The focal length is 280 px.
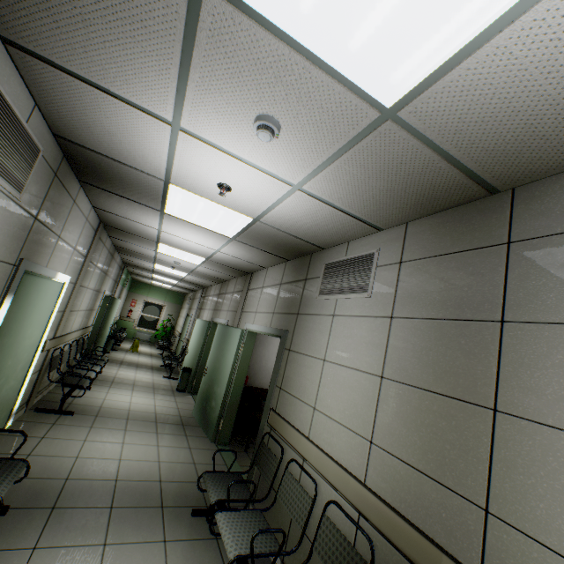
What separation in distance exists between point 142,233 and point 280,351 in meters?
3.39

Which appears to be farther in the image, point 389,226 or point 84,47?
point 389,226

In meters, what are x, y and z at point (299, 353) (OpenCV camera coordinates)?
(0.21, 0.88, 3.46)

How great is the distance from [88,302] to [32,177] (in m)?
4.85

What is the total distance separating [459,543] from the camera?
1477mm

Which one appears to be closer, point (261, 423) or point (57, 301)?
point (261, 423)

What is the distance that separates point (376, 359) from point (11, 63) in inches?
129

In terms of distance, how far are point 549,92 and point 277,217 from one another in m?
2.21

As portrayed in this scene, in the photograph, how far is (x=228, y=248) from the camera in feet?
15.5

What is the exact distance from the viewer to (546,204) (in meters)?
1.60

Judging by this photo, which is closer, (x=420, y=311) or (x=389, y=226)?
(x=420, y=311)

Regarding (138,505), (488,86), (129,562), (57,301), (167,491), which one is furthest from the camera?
(57,301)

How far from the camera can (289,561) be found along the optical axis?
2531 millimetres

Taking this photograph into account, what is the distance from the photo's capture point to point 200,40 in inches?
52.3

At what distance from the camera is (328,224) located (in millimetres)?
2908

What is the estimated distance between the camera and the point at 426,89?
1.31 metres

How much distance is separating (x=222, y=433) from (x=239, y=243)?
11.0ft

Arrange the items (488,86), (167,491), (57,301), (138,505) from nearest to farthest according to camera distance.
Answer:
(488,86) → (138,505) → (167,491) → (57,301)

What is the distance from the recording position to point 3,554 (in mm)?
2123

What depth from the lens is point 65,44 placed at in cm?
154

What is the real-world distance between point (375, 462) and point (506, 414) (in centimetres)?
99

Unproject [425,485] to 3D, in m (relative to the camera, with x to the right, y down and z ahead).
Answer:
(0.87, 1.23, 1.71)

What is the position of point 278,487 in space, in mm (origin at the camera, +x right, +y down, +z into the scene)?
(-39, 2014, 2760)
